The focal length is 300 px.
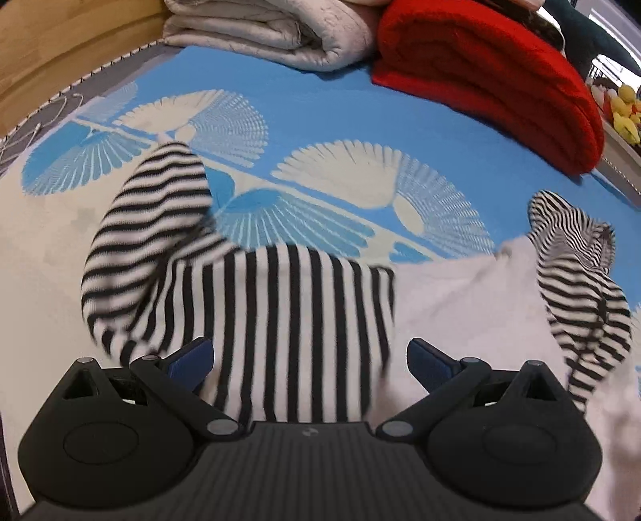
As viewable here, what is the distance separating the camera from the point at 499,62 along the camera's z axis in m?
0.39

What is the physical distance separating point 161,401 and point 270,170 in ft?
1.03

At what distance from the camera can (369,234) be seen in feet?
0.99

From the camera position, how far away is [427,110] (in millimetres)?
498

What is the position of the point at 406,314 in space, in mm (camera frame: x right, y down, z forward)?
(74, 36, 225)

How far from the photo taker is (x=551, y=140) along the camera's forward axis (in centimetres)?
45.7

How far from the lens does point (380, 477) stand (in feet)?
0.15

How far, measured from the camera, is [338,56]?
1.636ft

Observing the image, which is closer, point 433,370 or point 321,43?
point 433,370

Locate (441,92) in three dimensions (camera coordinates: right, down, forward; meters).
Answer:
(0.274, -0.371, 0.512)

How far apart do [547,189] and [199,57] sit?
2.629 feet

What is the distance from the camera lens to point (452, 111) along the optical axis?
517mm

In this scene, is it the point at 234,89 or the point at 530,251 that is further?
the point at 234,89

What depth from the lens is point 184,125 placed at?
0.38 m

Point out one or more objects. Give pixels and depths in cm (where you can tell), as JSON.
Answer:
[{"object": "cloth", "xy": [468, 304], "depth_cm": 23.3}, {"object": "striped garment", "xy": [280, 320]}, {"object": "folded red blanket", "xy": [480, 80], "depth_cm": 44.8}, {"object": "blue bedspread", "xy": [320, 112], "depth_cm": 43.8}, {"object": "folded grey-white quilt", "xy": [272, 36], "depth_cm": 51.2}]

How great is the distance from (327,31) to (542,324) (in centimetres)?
60.0

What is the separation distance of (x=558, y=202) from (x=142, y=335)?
586 mm

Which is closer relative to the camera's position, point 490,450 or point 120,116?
point 490,450
